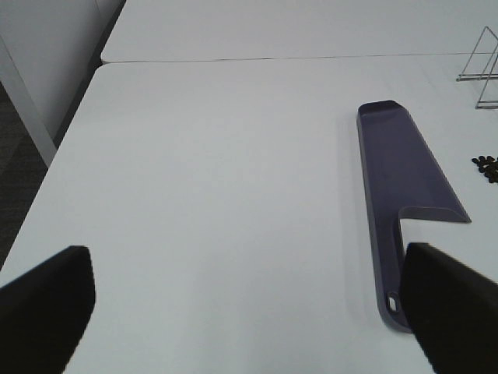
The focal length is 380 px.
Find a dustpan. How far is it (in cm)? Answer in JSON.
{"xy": [400, 164], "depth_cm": 49.2}
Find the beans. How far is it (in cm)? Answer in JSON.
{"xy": [487, 167], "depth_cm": 48.7}
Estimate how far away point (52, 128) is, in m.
0.583
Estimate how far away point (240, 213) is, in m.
0.448
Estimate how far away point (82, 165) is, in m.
0.506
